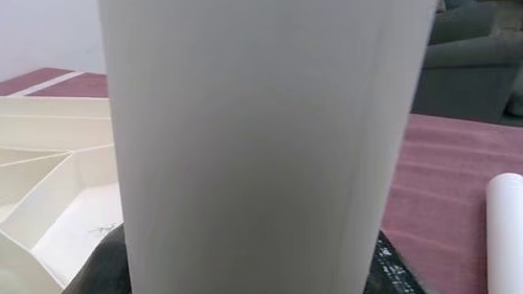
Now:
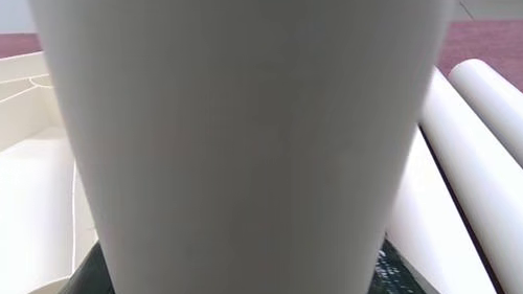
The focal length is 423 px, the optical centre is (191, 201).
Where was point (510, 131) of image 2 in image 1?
out of view
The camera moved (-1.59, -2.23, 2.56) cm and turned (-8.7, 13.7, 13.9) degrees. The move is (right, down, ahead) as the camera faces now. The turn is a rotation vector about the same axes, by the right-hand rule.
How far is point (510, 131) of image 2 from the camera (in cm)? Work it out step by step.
Match in image 1: out of view, so can't triangulate
Depth: about 23.2 cm
